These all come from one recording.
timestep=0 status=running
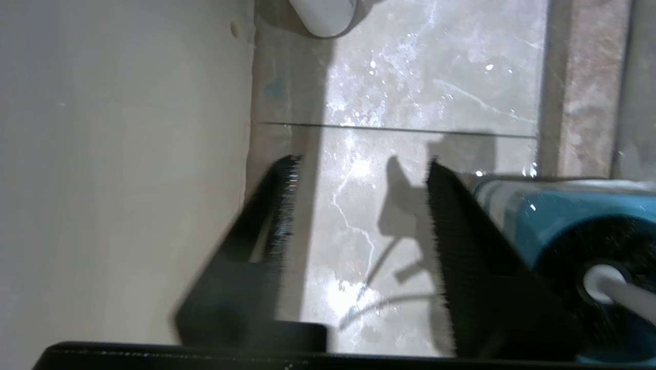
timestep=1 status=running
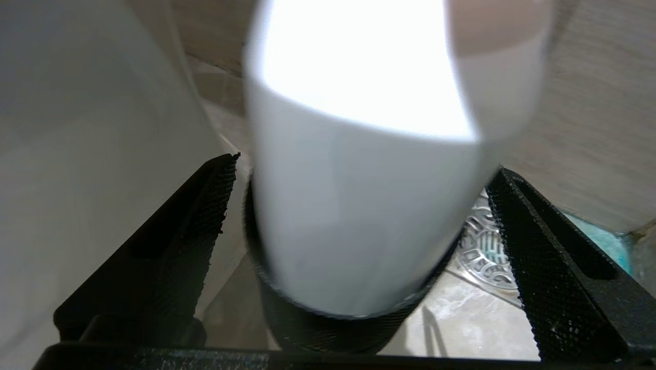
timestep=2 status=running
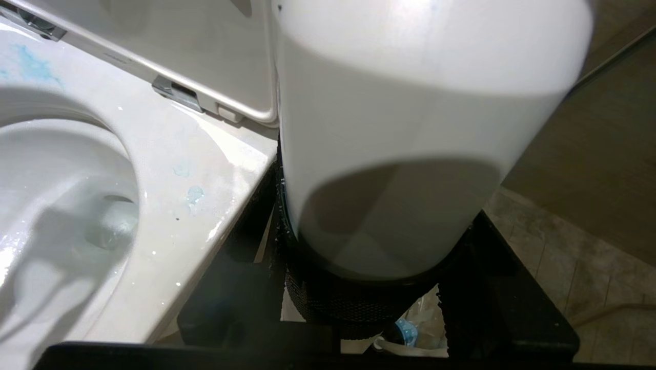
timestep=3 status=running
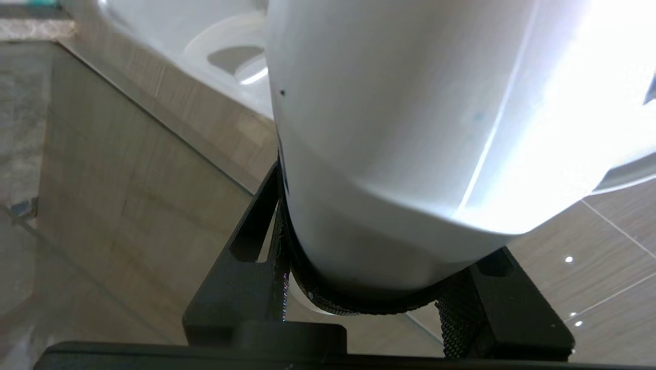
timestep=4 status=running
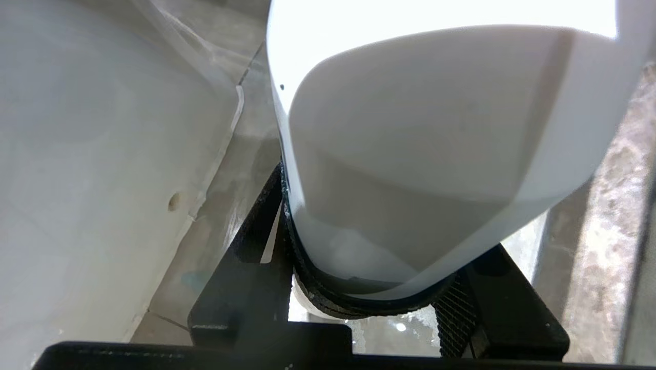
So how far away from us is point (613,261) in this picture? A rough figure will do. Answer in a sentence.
Judging by eye, point (613,261) is 22cm from the camera.
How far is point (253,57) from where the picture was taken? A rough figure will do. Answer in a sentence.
Relative to the camera, point (253,57) sits at a depth of 38cm.
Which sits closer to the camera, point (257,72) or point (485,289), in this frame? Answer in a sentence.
Between point (485,289) and point (257,72), the nearer to the camera turns out to be point (485,289).
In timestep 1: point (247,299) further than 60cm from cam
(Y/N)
N
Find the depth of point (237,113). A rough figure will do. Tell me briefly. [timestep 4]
Point (237,113) is at a depth of 35cm.
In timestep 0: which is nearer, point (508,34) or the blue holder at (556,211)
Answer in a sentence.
Comparing point (508,34) with the blue holder at (556,211), the nearer to the camera is the blue holder at (556,211).
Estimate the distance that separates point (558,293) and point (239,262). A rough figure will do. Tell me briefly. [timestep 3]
The Euclidean distance from point (558,293) to point (239,262) measures 69cm.
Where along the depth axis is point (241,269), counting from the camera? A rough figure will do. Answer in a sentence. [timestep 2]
Seen from the camera, point (241,269) lies at a depth of 8cm.
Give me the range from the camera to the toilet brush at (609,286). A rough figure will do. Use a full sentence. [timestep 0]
The camera's distance to the toilet brush at (609,286) comes out to 15cm.
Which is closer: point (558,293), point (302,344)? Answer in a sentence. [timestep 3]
Of point (558,293) and point (302,344), the shallower in depth is point (302,344).
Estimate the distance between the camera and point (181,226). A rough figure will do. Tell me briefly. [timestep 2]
The camera sees point (181,226) at a depth of 30cm.
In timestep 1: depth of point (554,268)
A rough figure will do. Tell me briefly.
The camera's distance to point (554,268) comes out to 8cm.
